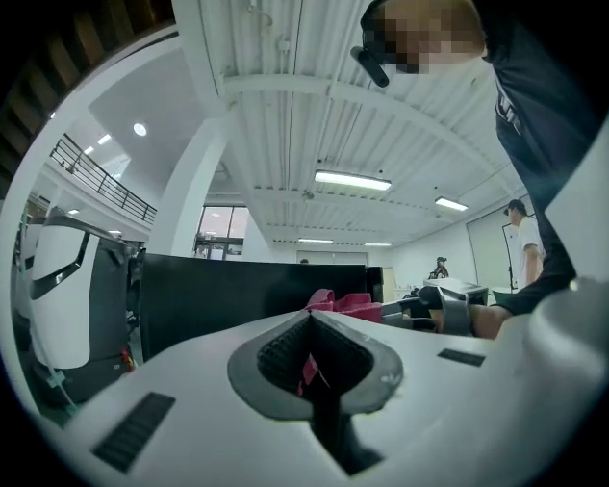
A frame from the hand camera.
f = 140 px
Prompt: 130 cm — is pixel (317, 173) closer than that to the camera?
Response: No.

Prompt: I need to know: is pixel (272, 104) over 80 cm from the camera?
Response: Yes.

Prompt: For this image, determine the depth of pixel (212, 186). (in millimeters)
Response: Approximately 5494 mm.

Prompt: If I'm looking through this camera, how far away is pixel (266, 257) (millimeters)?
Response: Approximately 5987 mm.

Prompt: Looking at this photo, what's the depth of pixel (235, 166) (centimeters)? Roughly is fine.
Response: Approximately 181 cm.

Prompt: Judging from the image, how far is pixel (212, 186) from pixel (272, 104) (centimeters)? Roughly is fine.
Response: Approximately 574 cm.

